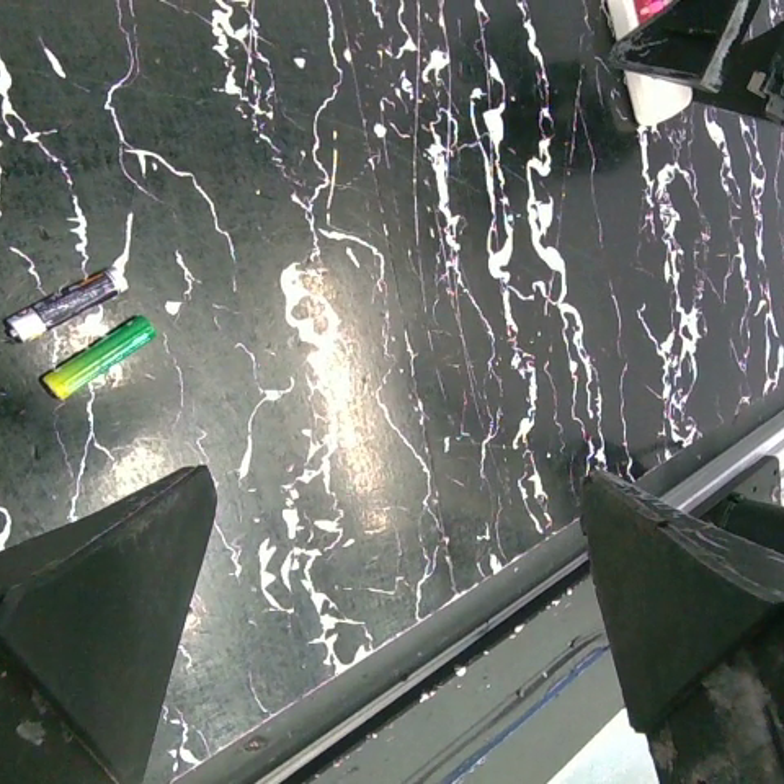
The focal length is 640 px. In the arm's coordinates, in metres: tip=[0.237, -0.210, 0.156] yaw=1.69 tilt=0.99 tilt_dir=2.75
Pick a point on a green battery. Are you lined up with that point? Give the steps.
Green battery: pixel (134, 334)
Where the gripper would land if lowered straight down: (184, 426)
Error right in the image ~ -0.023 m
Error up in the image ~ 0.038 m
Image right, in the arm's axes = (cos(yaw), sin(yaw)) = (cos(1.69), sin(1.69)) = (-0.119, 0.993)
Image up, in the arm's axes = (-sin(yaw), cos(yaw)) = (-0.993, -0.119)
Move = error right * image right + error up * image up = -0.023 * (-0.119, 0.993) + 0.038 * (-0.993, -0.119) = (-0.035, -0.027) m
New position = tip + move = (0.237, -0.210) + (-0.035, -0.027) = (0.202, -0.237) m
Length of the move = sqrt((-0.035)**2 + (-0.027)**2) = 0.044 m
Lined up (within 0.02 m)? 0.044 >= 0.02, so no
